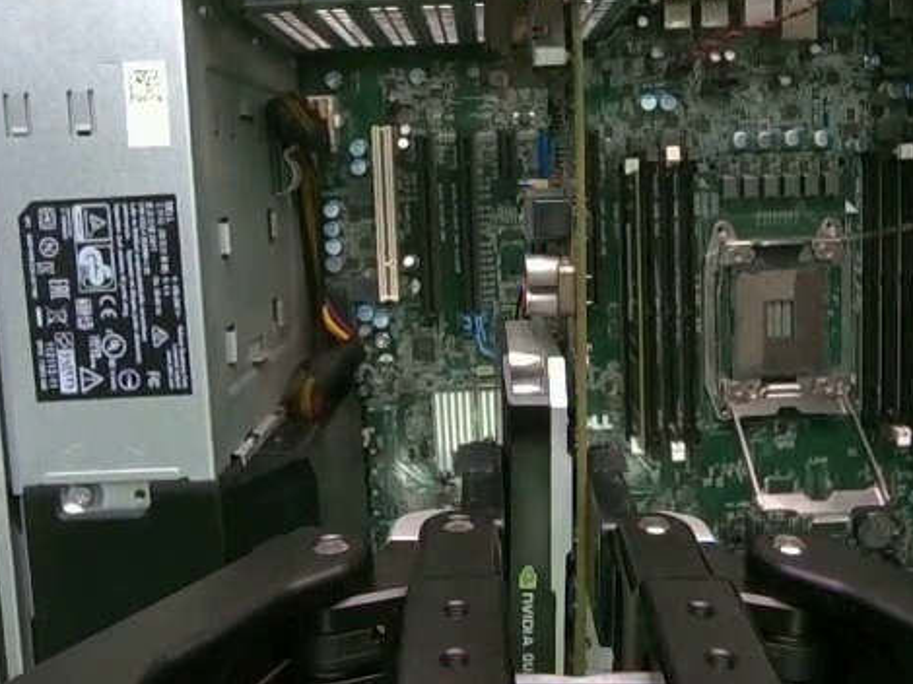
the move from the small white sticker at x=146, y=105 to the gpu at x=537, y=455 in camera left/right, up/down, forward/back?

Right: 11.6 cm, then down: 7.8 cm, then back: 10.5 cm.

which direction does the power supply at x=94, y=47 have to move sideways to be centered in the pic?

Right.

If the black label at x=105, y=296 were pushed to the green logo at x=527, y=578, would it move closer to the viewer or farther from the viewer?

Closer.

Going by the photo, to move the power supply at x=94, y=47 to where the green logo at x=527, y=578 is, would you go right or left?

Right.

The direction from the green logo at x=527, y=578 to the black label at x=105, y=296 in the image: down or up?

Up.

Holding the camera still, in which sideways direction must the black label at x=105, y=296 be moved to be centred in the image?

Right.

Which direction in the image, down or up, should the gpu at x=537, y=455 be moved toward the power supply at x=94, y=47?

Up.

